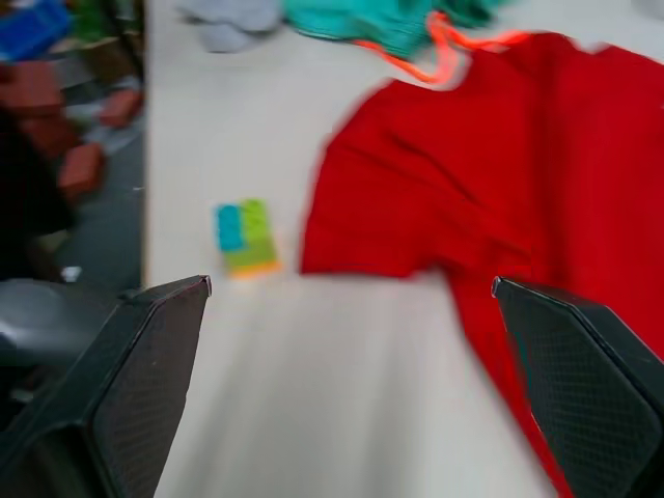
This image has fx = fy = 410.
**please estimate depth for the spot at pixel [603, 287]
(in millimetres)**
The depth is 207 millimetres.

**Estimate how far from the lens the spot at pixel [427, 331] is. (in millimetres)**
210 millimetres or so.

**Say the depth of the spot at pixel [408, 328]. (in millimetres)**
Depth: 212 millimetres.

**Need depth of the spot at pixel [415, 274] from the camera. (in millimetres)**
232 millimetres from the camera.

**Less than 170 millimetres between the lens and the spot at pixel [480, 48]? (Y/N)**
N.

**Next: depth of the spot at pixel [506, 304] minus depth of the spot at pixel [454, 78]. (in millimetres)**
Approximately -264 millimetres.

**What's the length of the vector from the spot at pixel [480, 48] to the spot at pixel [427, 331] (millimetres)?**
approx 311 millimetres

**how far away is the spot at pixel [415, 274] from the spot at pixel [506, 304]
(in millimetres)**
Estimated: 133 millimetres.

